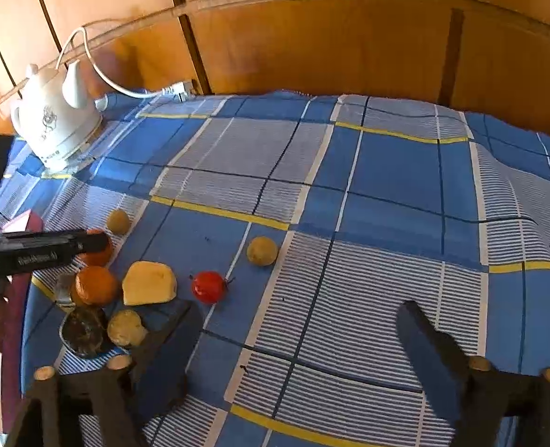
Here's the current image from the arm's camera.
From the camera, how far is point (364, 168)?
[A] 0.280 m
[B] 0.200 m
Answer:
[A] 0.280 m
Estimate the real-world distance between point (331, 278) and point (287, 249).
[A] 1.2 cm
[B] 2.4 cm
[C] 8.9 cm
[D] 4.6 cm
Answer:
[D] 4.6 cm
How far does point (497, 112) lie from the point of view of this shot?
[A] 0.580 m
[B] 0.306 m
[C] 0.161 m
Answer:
[B] 0.306 m
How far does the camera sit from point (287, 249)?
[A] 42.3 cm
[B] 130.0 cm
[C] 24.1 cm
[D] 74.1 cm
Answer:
[C] 24.1 cm
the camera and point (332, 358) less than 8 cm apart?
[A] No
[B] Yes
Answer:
[A] No
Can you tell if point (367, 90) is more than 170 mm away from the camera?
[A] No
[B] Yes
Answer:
[B] Yes
